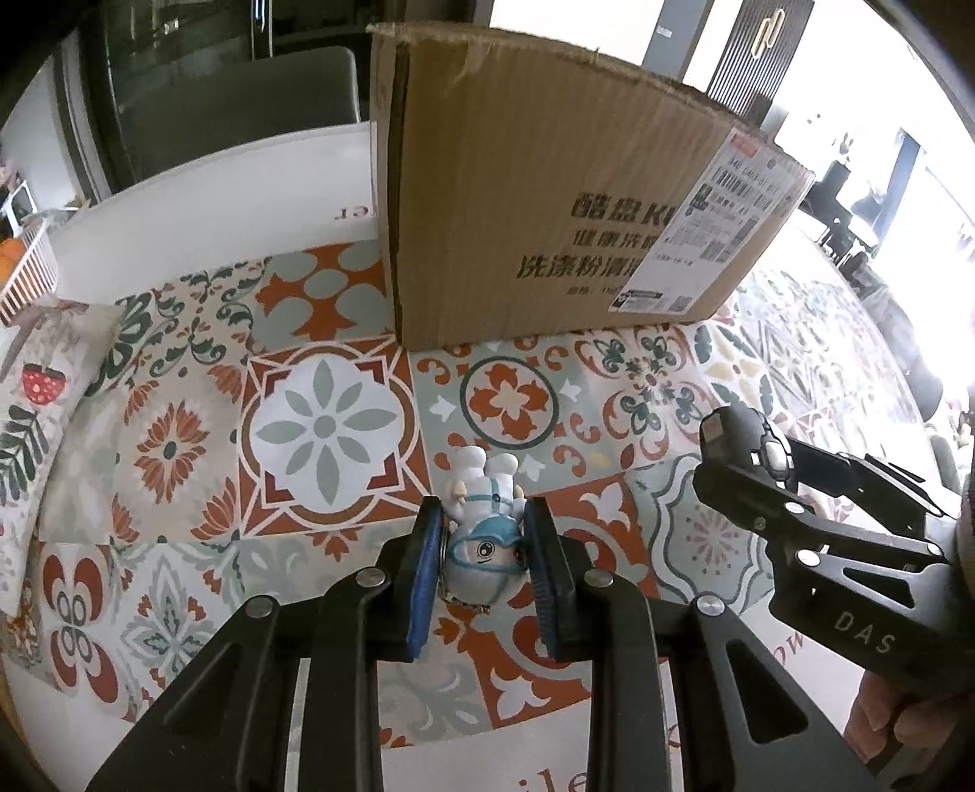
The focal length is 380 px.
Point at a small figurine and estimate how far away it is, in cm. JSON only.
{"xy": [482, 565], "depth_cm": 9.9}
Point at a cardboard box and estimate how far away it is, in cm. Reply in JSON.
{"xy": [533, 166], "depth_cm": 11.1}
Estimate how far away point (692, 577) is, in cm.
15.8
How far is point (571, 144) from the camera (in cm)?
10.4
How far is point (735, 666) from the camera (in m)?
0.047
